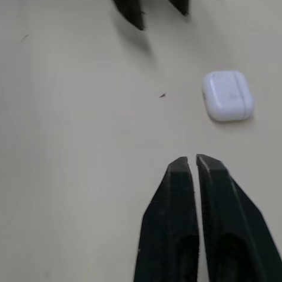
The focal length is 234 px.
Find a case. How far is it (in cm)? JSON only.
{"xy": [226, 95], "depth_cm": 20.6}
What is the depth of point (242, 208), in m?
0.068
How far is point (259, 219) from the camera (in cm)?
6.6
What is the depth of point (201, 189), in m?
0.081
